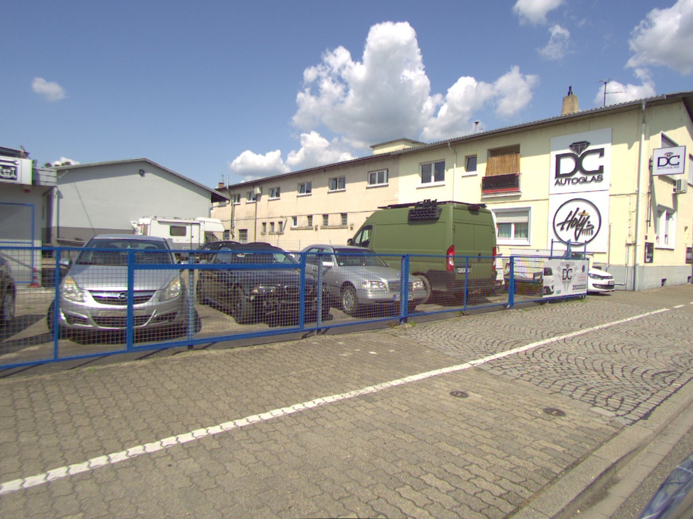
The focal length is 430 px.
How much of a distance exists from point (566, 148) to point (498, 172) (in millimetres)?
3247

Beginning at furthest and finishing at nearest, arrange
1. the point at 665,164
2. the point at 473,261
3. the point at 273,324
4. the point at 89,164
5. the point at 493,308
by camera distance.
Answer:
the point at 89,164, the point at 665,164, the point at 493,308, the point at 473,261, the point at 273,324

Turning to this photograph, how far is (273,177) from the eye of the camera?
37149mm

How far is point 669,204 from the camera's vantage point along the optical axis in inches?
734

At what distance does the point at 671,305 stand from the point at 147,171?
3195cm

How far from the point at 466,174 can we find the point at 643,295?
1046 cm

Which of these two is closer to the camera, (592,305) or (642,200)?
(592,305)

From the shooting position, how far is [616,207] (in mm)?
17750

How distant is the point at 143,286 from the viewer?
5.80 m

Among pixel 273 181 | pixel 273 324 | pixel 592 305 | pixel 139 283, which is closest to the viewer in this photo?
pixel 139 283

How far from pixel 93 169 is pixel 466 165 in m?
24.9

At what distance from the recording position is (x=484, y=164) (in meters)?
22.4

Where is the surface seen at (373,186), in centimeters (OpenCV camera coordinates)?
(180, -471, 2856)

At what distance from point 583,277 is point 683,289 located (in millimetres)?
7754

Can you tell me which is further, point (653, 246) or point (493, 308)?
point (653, 246)

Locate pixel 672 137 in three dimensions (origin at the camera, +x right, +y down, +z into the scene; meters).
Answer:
(14.36, -5.19, 18.96)

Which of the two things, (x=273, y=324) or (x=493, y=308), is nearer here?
(x=273, y=324)

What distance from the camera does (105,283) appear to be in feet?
18.5

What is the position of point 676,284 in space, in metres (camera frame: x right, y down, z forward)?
(15.01, 1.10, 19.65)

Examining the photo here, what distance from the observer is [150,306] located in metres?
5.76

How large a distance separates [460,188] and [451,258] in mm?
14006

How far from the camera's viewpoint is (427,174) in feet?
84.7

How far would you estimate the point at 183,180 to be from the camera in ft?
110
